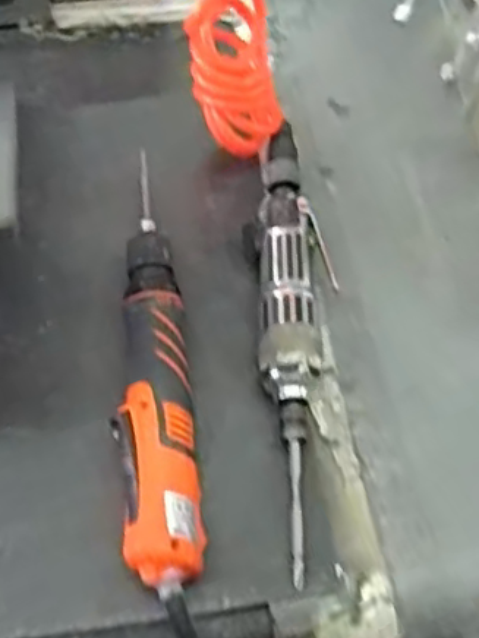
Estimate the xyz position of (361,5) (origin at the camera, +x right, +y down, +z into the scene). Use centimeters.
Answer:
(11.2, -28.7, 73.7)

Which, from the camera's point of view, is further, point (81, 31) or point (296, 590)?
point (81, 31)

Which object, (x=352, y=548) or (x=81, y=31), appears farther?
(x=81, y=31)

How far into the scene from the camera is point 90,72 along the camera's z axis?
69.1 centimetres

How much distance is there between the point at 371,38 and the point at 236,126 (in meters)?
0.202

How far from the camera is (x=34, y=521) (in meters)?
0.527

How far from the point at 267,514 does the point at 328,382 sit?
0.102m

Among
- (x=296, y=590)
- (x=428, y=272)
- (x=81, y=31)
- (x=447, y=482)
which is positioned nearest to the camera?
(x=296, y=590)

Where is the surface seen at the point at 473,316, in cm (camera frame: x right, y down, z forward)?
(16.9, -0.3, 61.0)

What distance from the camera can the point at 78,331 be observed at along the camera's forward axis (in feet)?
1.903

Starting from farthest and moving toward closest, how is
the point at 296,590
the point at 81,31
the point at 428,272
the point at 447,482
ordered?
the point at 81,31, the point at 428,272, the point at 447,482, the point at 296,590

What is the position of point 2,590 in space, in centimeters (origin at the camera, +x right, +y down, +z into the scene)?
(-14.1, 16.0, 51.0)

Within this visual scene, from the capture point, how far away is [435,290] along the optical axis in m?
0.615

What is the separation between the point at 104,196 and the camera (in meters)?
0.629

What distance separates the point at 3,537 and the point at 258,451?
6.55 inches

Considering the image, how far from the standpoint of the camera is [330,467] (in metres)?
0.552

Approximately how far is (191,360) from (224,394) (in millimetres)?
34

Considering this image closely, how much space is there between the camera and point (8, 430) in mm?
552

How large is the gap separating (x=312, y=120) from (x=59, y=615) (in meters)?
0.407

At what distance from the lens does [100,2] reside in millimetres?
716

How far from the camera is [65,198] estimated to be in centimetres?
63.6

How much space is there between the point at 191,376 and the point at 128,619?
0.515ft

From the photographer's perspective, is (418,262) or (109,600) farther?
(418,262)
